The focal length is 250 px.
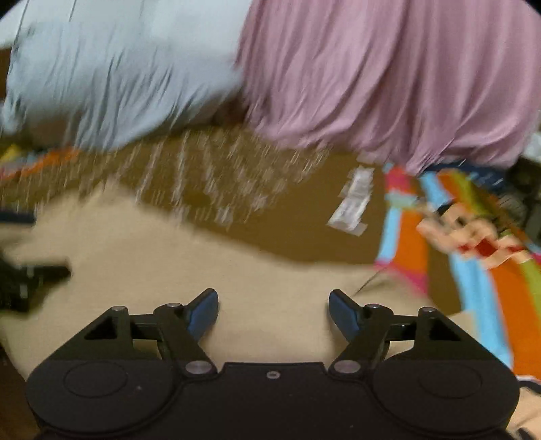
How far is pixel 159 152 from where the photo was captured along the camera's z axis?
0.64 meters

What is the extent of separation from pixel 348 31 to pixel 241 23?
2.198ft

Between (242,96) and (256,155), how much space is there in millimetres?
752

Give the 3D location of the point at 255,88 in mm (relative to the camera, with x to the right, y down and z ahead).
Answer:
(-98, -760, 1176)

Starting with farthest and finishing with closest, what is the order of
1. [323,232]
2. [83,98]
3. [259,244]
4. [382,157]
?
[382,157] > [83,98] > [323,232] > [259,244]

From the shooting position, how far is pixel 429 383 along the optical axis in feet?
0.14

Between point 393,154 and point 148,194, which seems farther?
point 393,154

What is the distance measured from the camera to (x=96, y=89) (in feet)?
1.73

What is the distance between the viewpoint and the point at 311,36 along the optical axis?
2.908 feet

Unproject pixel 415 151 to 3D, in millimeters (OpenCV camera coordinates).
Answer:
(681, -394, 1036)

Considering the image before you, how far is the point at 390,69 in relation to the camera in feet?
2.86

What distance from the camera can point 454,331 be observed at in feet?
0.21

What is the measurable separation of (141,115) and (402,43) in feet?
3.72

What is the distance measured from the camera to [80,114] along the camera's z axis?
52.9 cm

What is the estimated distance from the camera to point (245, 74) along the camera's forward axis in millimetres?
1150

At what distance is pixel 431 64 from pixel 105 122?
1.38 meters

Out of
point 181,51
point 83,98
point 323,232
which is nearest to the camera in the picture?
point 323,232

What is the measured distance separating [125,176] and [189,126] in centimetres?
46.9

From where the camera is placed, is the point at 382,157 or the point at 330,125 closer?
the point at 330,125

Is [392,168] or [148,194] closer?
[148,194]

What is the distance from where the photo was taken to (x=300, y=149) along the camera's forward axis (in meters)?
0.85

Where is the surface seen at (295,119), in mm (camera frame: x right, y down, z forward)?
(86, -461, 953)

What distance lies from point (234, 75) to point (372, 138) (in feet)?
2.27
